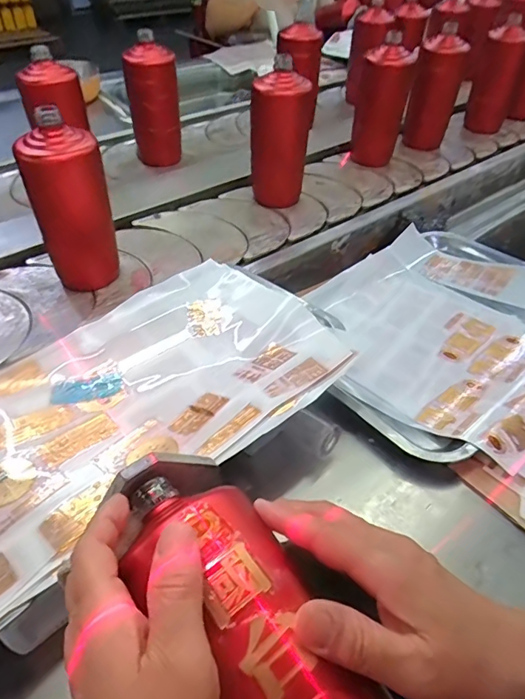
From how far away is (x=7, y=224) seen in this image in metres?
0.666

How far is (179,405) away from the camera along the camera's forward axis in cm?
41.1

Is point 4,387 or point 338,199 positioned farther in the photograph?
point 338,199

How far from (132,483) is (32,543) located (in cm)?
9.9

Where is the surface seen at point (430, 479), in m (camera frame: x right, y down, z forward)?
(0.147, 0.114, 0.419)

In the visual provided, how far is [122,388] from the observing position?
1.404ft

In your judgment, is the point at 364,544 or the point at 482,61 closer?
the point at 364,544

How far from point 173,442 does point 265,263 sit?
0.335m

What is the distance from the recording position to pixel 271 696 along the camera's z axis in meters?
0.199

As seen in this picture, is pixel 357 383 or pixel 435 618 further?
pixel 357 383

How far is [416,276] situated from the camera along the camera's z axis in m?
0.636

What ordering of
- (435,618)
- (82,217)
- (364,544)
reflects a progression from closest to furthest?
1. (435,618)
2. (364,544)
3. (82,217)

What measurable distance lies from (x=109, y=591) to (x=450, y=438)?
1.065 ft

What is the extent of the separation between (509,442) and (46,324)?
1.598 feet

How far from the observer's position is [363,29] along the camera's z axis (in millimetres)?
946

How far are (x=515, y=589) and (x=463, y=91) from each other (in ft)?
2.771

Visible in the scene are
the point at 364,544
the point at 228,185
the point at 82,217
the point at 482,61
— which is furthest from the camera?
the point at 482,61

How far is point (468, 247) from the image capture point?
66.6cm

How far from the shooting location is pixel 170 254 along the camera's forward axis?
64.4 cm

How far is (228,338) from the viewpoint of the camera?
474 millimetres

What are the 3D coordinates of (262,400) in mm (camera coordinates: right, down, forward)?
(0, 42, 393)

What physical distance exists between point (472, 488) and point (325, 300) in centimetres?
27.4

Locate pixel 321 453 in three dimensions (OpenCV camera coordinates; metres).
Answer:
(0.051, 0.091, 0.417)
